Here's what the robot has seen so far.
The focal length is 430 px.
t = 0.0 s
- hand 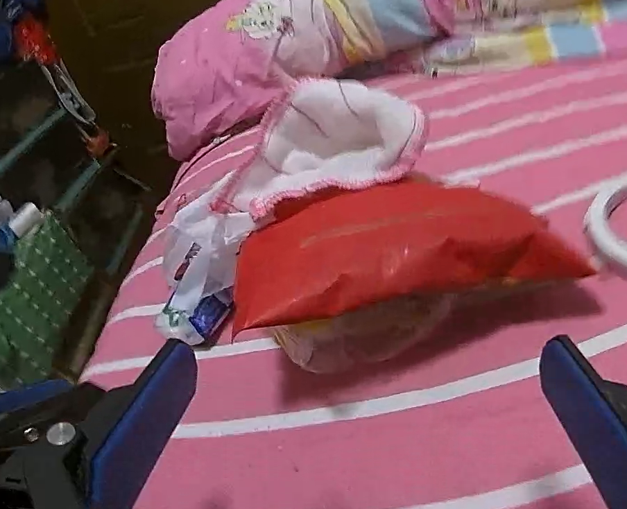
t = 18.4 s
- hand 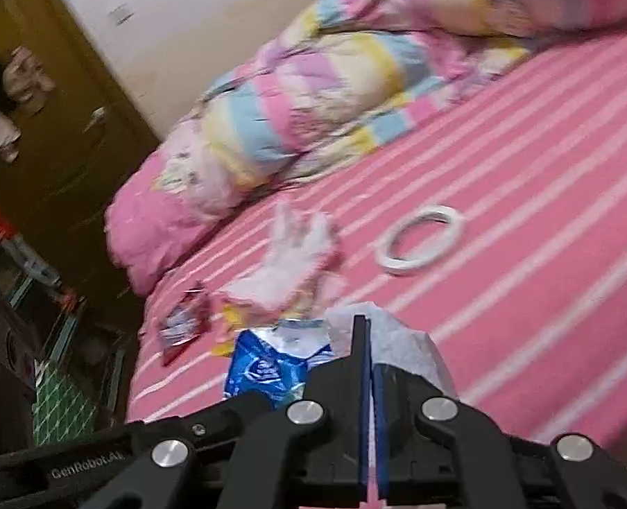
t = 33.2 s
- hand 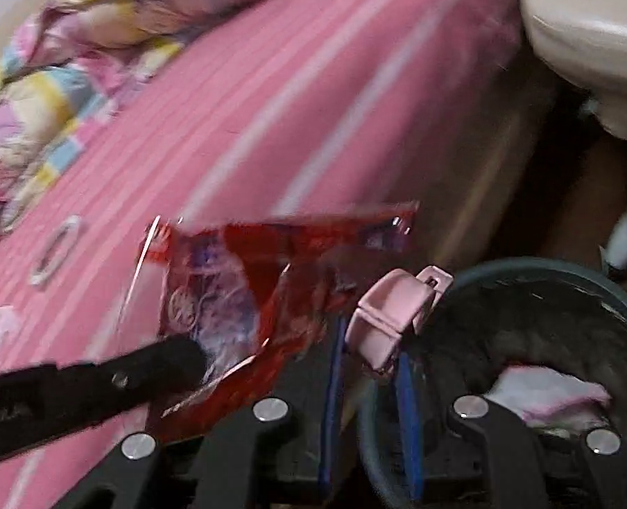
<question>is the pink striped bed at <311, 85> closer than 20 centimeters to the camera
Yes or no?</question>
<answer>no</answer>
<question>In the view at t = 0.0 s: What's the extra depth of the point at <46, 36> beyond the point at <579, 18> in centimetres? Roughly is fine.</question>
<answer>96 centimeters</answer>
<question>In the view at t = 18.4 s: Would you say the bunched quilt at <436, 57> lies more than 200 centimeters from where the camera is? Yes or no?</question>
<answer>no</answer>
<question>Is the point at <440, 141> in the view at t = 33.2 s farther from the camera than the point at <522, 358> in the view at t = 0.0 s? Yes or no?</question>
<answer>yes</answer>
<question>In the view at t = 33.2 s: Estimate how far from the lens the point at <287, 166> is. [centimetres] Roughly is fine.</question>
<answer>36 centimeters</answer>
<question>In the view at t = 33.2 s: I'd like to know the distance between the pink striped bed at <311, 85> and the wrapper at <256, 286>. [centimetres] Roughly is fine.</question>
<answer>27 centimeters</answer>
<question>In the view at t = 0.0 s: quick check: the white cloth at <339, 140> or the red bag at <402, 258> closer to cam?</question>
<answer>the red bag</answer>
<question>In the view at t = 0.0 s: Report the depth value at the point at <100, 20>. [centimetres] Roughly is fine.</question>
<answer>142 centimeters</answer>
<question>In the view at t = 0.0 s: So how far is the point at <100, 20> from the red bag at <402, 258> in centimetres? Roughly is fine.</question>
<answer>182 centimeters</answer>
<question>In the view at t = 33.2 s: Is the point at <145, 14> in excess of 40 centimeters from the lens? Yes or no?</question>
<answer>yes</answer>
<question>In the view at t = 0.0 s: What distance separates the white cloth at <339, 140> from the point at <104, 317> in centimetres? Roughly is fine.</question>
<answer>119 centimeters</answer>
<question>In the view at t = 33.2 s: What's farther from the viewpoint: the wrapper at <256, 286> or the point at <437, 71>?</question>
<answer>the point at <437, 71></answer>
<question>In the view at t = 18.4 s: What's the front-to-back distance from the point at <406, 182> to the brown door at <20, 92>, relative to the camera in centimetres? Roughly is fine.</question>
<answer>86 centimeters</answer>
